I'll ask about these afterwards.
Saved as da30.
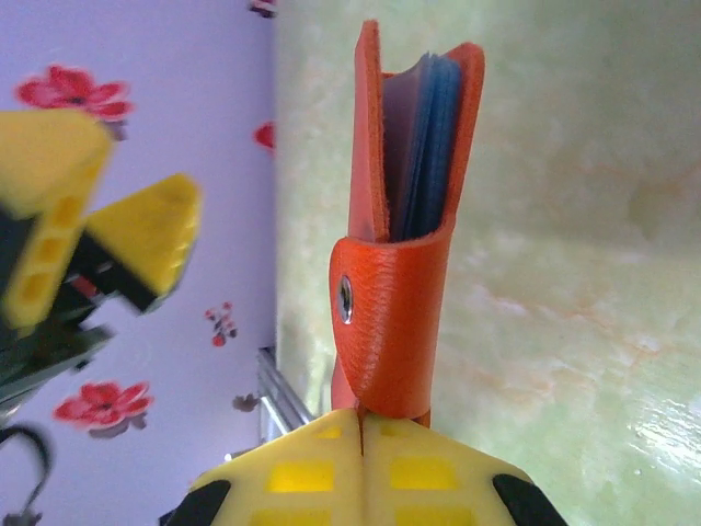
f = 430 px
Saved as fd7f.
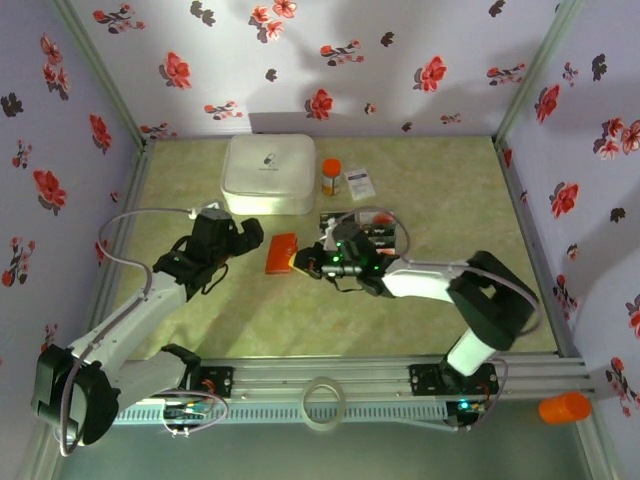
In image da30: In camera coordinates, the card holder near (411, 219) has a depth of 8.4 cm.
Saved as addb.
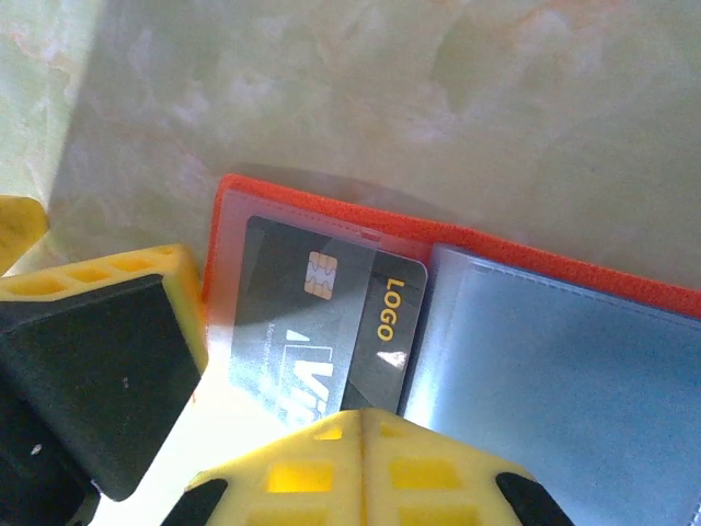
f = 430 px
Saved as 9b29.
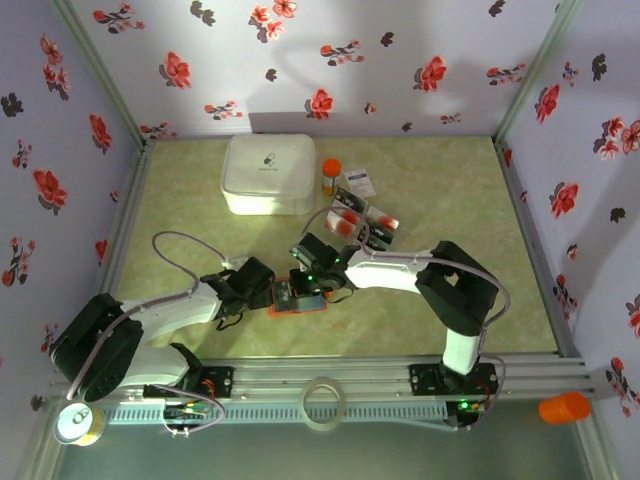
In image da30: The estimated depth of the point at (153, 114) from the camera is 55.1 cm.
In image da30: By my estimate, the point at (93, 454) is 59.7 cm from the camera.
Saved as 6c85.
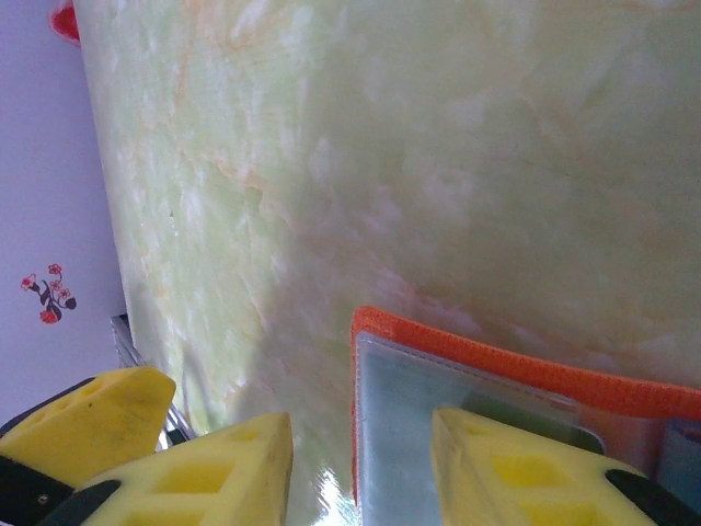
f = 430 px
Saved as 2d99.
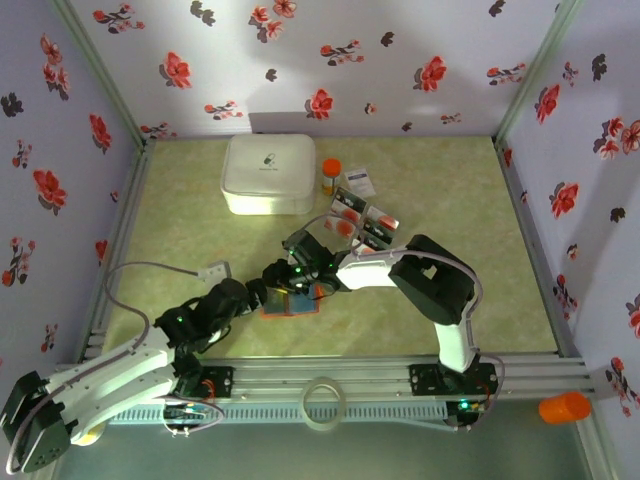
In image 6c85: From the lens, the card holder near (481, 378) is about 9.0 cm away.
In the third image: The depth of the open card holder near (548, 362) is 9.6 cm.
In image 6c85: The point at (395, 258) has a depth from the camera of 11.8 cm.
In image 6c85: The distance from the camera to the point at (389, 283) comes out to 12.2 cm.
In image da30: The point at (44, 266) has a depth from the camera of 12.1 cm.
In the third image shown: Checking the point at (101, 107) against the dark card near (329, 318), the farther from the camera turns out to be the point at (101, 107).
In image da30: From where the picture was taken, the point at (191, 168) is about 58.2 cm away.
